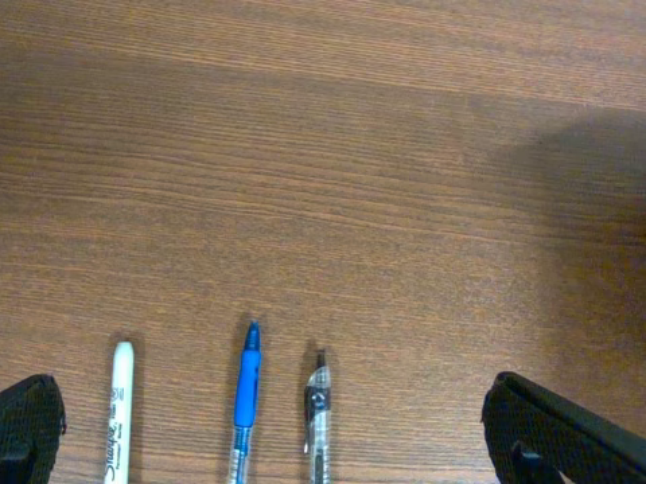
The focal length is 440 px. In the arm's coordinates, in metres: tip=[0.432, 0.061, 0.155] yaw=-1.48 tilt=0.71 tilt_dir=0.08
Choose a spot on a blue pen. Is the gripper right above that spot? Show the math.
Blue pen: pixel (250, 355)
Going straight down, the gripper lands at: (273, 371)
Gap right in the picture ≈ -0.013 m
Gap up in the picture ≈ 0.009 m
Picture right, in the arm's axes = (cos(yaw), sin(yaw)) = (cos(-1.48), sin(-1.48)) = (0.091, -0.996)
Picture up, in the arm's axes = (-sin(yaw), cos(yaw)) = (0.996, 0.091)
Move = gap right * picture right + gap up * picture up = -0.013 * (0.091, -0.996) + 0.009 * (0.996, 0.091) = (0.008, 0.014) m
Target = tip + move = (0.432, 0.061) + (0.008, 0.014) = (0.440, 0.075) m
Length of the move = sqrt(0.008^2 + 0.014^2) = 0.016 m
Lined up (within 0.02 m)? 0.016 < 0.02, so yes
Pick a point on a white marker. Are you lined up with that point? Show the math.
White marker: pixel (123, 360)
Going straight down, the gripper lands at: (273, 371)
Gap right in the picture ≈ -0.085 m
Gap up in the picture ≈ 0.005 m
Picture right, in the arm's axes = (cos(yaw), sin(yaw)) = (cos(-1.48), sin(-1.48)) = (0.091, -0.996)
Picture up, in the arm's axes = (-sin(yaw), cos(yaw)) = (0.996, 0.091)
Move = gap right * picture right + gap up * picture up = -0.085 * (0.091, -0.996) + 0.005 * (0.996, 0.091) = (-0.003, 0.085) m
Target = tip + move = (0.432, 0.061) + (-0.003, 0.085) = (0.429, 0.146) m
Length of the move = sqrt((-0.003)^2 + 0.085^2) = 0.085 m
Lined up (within 0.02 m)? 0.085 >= 0.02, so no
